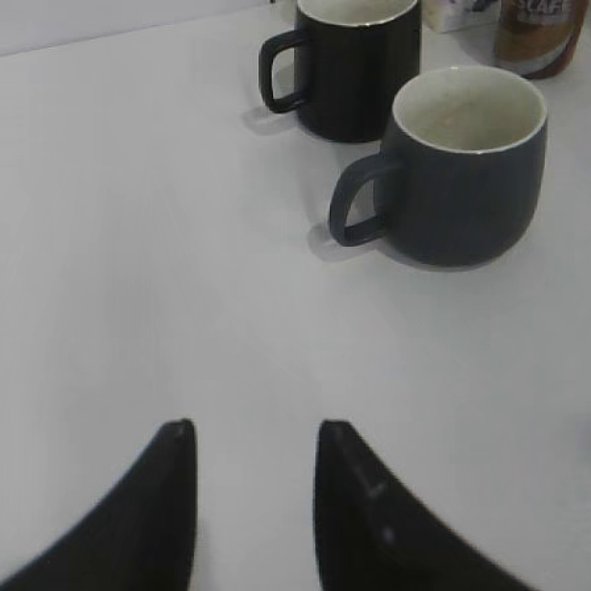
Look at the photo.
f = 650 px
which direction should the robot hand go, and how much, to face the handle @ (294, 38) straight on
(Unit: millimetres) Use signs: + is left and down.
[-32, -79]
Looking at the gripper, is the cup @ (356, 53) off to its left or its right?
right
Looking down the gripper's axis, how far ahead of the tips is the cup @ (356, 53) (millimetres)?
345
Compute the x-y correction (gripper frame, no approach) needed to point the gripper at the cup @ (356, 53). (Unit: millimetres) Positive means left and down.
[-71, -70]
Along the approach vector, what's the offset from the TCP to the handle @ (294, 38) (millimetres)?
359
